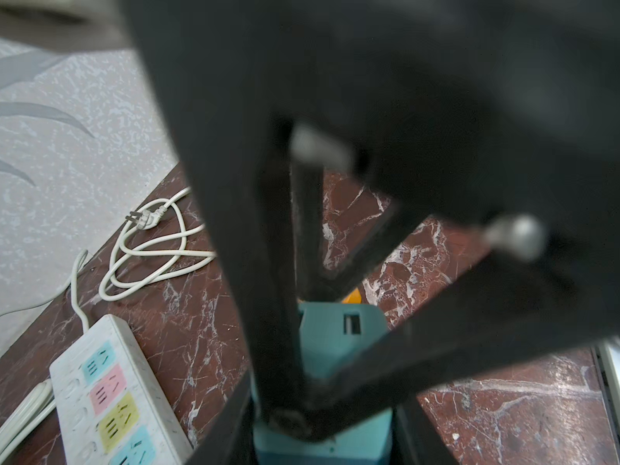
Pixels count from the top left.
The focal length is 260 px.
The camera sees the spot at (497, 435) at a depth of 7 inches.
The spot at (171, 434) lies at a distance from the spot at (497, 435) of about 11 inches.
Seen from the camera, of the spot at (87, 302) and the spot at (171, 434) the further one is the spot at (87, 302).
